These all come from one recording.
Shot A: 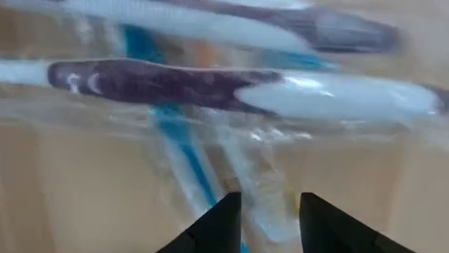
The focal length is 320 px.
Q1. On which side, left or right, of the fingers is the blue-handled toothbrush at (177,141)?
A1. left

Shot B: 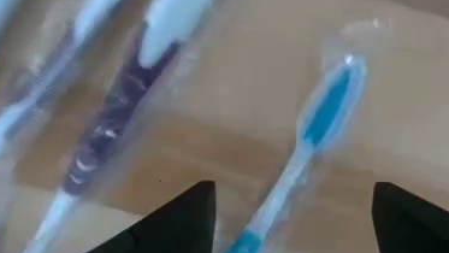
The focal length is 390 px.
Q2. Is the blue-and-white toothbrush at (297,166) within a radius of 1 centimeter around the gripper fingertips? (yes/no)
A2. no

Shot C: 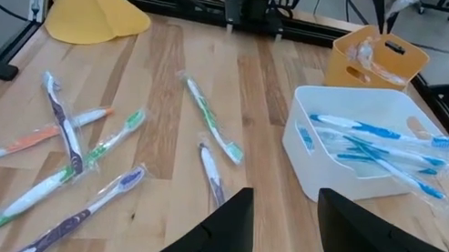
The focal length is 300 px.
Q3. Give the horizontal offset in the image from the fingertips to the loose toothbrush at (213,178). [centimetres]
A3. 6.3 to the left

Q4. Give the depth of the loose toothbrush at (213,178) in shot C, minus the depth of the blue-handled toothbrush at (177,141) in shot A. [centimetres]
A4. 23.6

